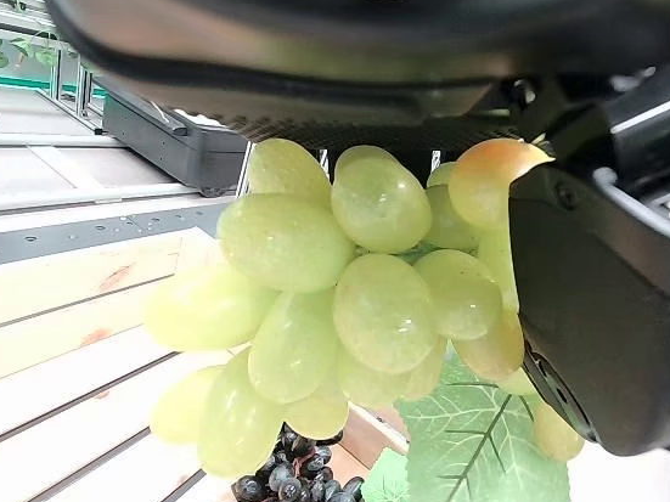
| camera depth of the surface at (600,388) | 2.4in |
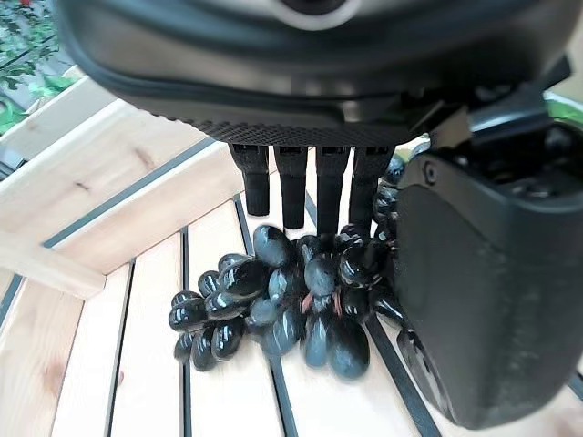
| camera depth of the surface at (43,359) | 9.1in |
